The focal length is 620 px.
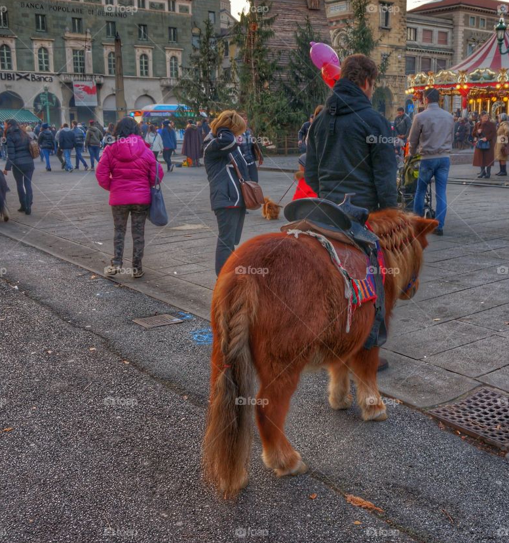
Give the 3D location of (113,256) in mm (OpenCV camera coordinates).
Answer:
(-2031, -220, 8792)

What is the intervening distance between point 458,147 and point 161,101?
134 ft

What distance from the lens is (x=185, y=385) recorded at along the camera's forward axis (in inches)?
171

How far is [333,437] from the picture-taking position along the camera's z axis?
3.60 metres

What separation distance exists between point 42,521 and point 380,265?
85.8 inches

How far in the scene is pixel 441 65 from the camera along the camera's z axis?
76.7 m

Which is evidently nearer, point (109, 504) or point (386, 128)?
point (109, 504)

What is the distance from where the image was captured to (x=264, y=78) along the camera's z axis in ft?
85.8

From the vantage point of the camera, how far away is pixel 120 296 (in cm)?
670

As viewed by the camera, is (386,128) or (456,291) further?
(456,291)

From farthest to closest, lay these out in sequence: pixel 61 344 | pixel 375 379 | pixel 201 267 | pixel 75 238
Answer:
1. pixel 75 238
2. pixel 201 267
3. pixel 61 344
4. pixel 375 379

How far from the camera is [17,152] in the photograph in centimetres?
1291

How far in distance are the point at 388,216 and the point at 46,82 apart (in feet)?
201

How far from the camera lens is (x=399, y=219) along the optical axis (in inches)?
145

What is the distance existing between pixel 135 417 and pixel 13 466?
80cm

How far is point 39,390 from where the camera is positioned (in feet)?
14.0

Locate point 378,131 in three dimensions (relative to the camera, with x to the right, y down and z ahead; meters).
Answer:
(0.83, -0.94, 4.16)

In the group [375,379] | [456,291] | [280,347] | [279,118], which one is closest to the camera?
[280,347]

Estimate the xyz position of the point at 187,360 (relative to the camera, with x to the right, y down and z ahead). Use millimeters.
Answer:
(-528, 694, 4792)

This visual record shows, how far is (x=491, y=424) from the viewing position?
12.0 feet

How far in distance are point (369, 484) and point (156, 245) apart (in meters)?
6.85

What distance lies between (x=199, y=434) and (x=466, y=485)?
149cm

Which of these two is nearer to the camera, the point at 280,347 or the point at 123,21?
the point at 280,347
